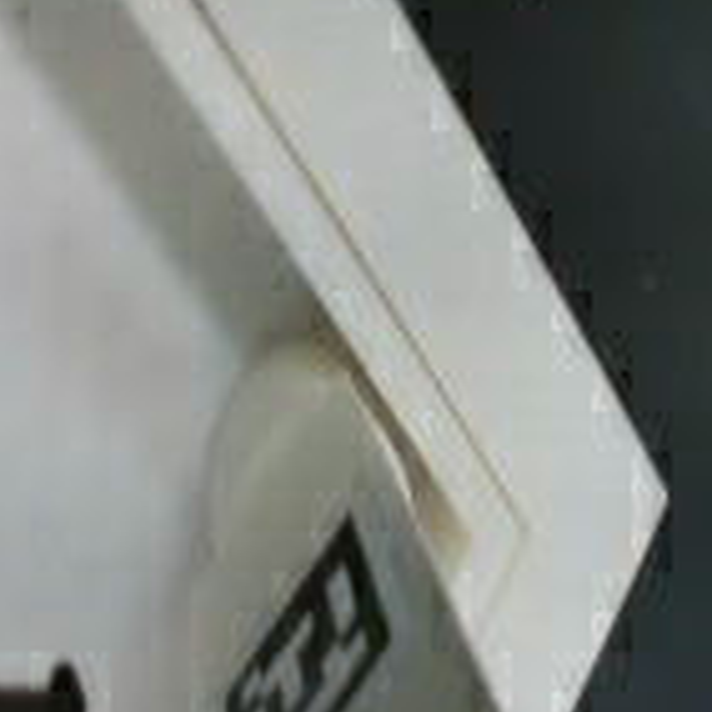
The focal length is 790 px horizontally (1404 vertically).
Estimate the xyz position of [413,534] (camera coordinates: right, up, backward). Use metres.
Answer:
(0.006, -0.011, -0.088)

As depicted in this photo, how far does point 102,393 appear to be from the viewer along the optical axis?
5.59 inches

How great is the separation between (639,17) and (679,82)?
0.041 ft

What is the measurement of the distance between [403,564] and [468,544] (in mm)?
49

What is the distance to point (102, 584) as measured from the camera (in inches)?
5.75

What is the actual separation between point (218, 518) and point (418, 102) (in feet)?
0.18

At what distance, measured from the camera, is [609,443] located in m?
0.14

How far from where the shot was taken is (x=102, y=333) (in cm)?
14.1

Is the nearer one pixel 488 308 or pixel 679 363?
pixel 488 308

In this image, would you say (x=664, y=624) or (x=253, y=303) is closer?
(x=253, y=303)

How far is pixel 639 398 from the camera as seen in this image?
171mm

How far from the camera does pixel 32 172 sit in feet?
0.44

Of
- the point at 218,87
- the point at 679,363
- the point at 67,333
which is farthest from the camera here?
the point at 679,363

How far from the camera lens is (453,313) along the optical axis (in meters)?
0.13

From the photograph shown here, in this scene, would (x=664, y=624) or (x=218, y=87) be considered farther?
(x=664, y=624)

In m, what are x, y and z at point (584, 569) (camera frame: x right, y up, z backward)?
(0.040, -0.021, -0.139)

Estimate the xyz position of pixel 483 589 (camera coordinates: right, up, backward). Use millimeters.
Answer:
(22, -22, -135)

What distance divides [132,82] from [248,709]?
0.235ft

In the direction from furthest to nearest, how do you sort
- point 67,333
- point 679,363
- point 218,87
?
point 679,363 → point 67,333 → point 218,87

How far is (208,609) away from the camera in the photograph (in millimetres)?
115

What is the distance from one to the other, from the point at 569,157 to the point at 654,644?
6.7cm

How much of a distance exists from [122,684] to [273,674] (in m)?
0.07

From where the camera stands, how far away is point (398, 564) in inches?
3.45
